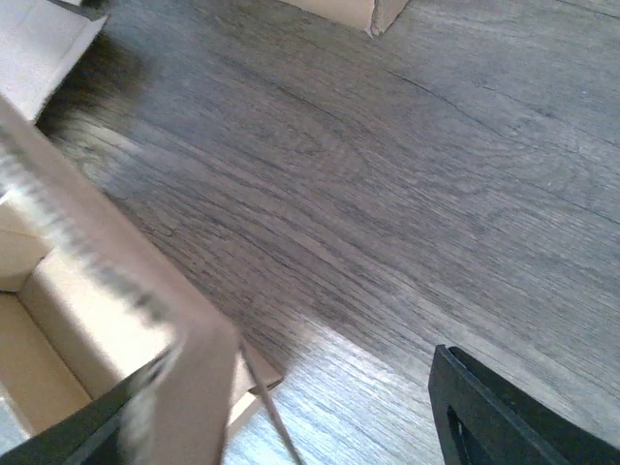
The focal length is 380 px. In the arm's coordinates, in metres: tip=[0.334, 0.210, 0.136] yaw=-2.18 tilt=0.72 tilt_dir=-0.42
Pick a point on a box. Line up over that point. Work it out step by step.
Box: pixel (95, 304)
Going straight down, the gripper lands at: (350, 350)
Offset right in the image: about -0.165 m
Offset up in the image: about 0.026 m
Image right, in the arm's axes = (cos(yaw), sin(yaw)) = (cos(-2.18), sin(-2.18)) = (-0.572, -0.820)
Image up, in the arm's axes = (-sin(yaw), cos(yaw)) = (0.820, -0.572)
Move = offset right * image right + offset up * image up = -0.165 * (-0.572, -0.820) + 0.026 * (0.820, -0.572) = (0.116, 0.120) m
Target = tip + move = (0.334, 0.210) + (0.116, 0.120) = (0.450, 0.330) m
Distance to move = sqrt(0.116^2 + 0.120^2) = 0.167 m
Lined up before moving (within 0.02 m)? 0.167 >= 0.02, so no
